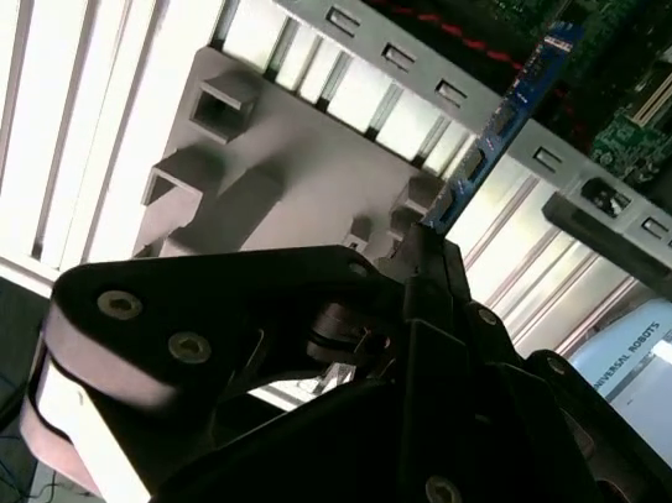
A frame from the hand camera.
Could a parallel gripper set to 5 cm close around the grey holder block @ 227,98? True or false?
true
